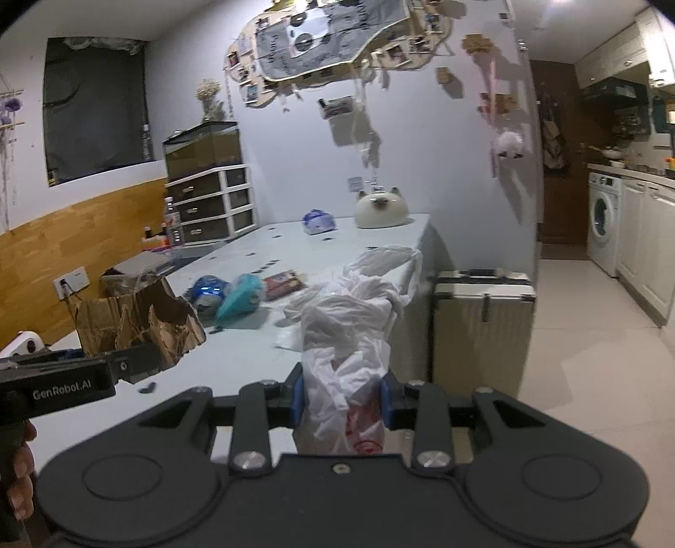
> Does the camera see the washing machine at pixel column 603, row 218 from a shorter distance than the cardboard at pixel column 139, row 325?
no
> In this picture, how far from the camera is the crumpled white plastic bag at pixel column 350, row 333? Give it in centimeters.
Maybe 13.4 centimeters.
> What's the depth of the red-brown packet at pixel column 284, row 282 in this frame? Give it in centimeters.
Somewhere near 57.7 centimeters.
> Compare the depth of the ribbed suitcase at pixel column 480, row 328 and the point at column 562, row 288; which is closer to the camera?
The ribbed suitcase at pixel column 480, row 328 is the nearer one.
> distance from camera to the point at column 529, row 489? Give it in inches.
That's 1.6 inches.
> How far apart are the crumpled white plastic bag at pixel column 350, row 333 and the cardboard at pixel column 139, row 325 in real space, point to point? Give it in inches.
6.7 inches
